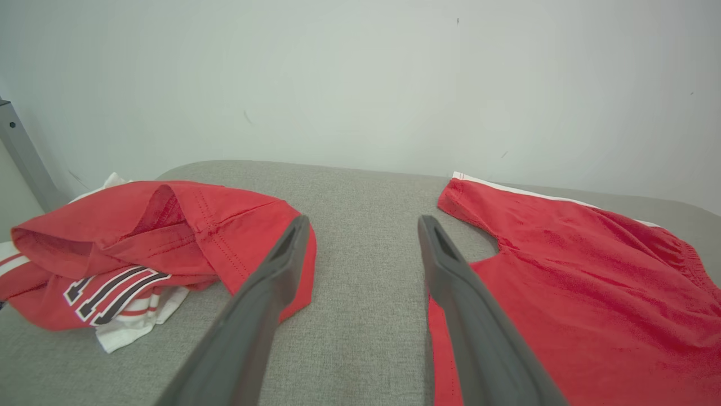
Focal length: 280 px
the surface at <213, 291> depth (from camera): 22.5 cm
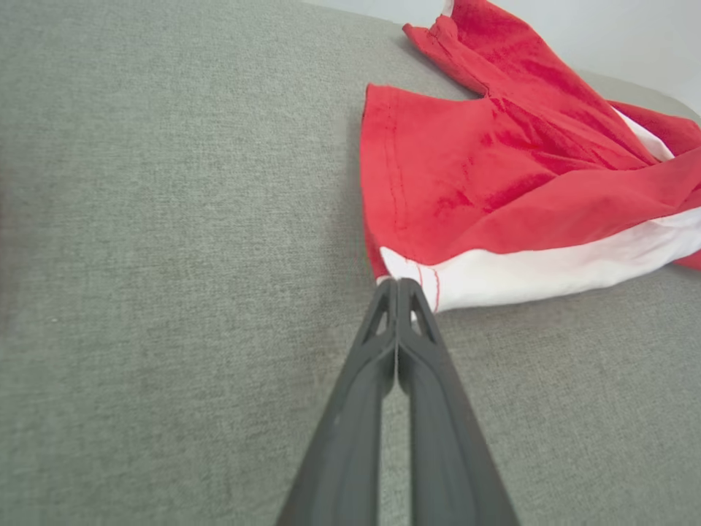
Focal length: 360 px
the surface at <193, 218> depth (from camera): 14.6 cm
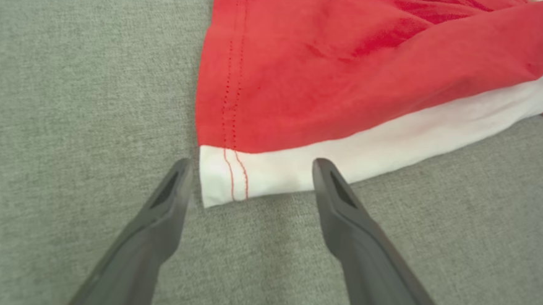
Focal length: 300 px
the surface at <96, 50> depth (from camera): 13.0 cm
